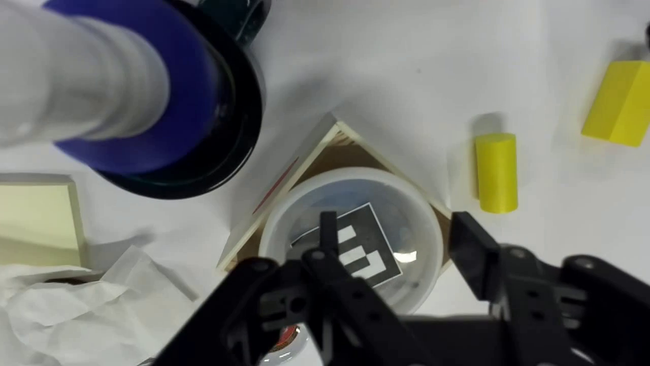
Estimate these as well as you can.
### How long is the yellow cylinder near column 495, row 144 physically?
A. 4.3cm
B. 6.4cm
B. 6.4cm

